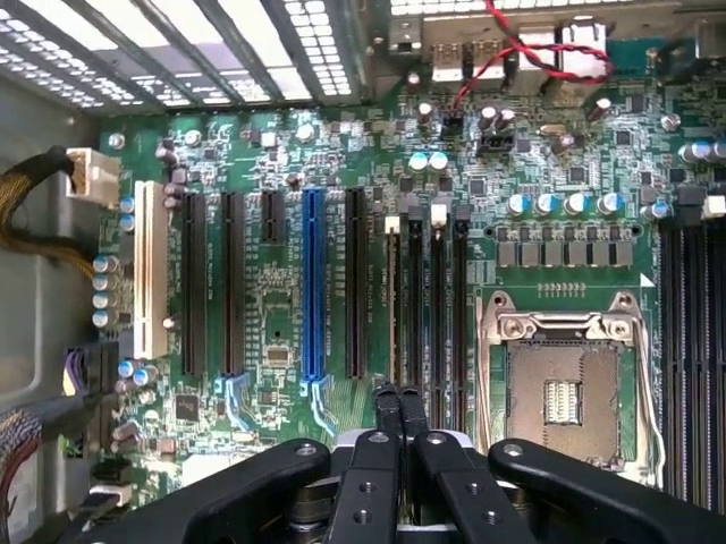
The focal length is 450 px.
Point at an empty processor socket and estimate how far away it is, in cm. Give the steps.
Location: (564, 385)
Edge pixels: (510, 400), (616, 401)
Apparent size = √((616 - 510)² + (401 - 400)²) = 106 px
Real size ≈ 4.7 cm
Distance from the camera = focal length · real size / apparent size = 450 · 4.7 / 106 = 20.0 cm
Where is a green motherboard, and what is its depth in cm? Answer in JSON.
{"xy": [284, 306], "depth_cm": 22.0}
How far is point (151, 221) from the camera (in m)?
0.212
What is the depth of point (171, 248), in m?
0.226
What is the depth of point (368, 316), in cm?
21.4
